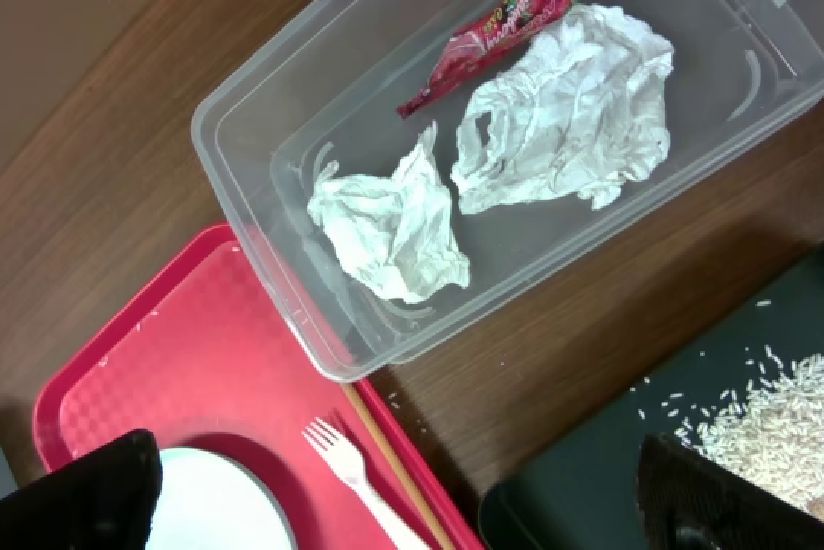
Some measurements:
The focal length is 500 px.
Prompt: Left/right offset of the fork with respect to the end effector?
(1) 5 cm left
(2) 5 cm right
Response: (1)

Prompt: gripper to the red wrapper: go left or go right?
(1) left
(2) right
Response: (2)

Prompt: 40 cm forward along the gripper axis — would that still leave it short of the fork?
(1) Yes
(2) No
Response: (2)

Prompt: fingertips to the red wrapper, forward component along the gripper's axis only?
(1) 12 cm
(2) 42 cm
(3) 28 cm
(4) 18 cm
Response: (3)

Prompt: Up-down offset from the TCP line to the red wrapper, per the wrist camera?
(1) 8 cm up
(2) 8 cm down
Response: (1)

